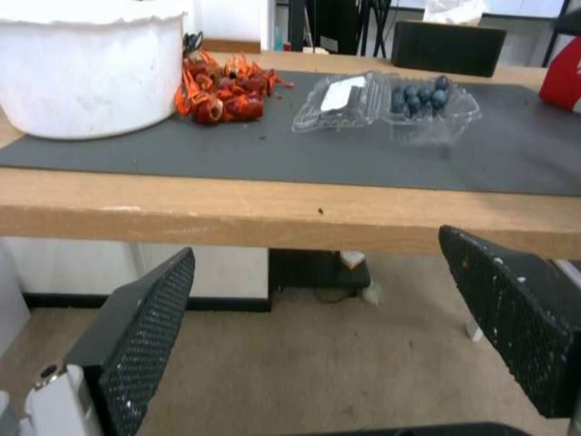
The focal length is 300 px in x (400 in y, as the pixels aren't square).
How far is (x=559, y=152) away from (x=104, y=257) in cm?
128.7

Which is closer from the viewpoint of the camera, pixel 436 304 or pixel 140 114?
pixel 140 114

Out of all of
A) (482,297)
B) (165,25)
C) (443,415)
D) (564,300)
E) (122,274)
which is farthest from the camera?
(122,274)

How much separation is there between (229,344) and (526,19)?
3276 millimetres

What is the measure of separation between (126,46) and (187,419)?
33.87 inches

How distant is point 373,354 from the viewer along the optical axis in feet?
3.558

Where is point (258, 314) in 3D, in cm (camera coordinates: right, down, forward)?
(-12.1, 27.4, 118.7)

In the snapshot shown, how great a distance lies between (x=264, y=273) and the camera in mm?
1129

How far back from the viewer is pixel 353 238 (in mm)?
236

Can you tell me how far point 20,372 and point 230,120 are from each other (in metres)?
1.163

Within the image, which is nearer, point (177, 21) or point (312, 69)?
point (177, 21)

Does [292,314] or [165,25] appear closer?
[165,25]

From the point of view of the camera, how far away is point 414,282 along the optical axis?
1.358m

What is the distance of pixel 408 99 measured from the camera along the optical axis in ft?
1.351

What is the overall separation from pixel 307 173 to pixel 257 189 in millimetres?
54

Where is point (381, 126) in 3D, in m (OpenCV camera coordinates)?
(0.124, -0.097, 0.388)

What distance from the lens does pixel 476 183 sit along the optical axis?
286 millimetres

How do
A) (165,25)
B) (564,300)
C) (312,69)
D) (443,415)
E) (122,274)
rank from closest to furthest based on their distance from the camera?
1. (564,300)
2. (165,25)
3. (312,69)
4. (443,415)
5. (122,274)

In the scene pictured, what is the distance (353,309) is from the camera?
122.6cm

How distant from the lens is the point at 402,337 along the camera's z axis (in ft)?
3.746

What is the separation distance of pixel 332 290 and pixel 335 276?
0.059 metres

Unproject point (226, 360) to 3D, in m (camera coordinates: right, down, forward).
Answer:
(-0.218, 0.363, 1.043)

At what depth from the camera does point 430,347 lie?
1113 mm
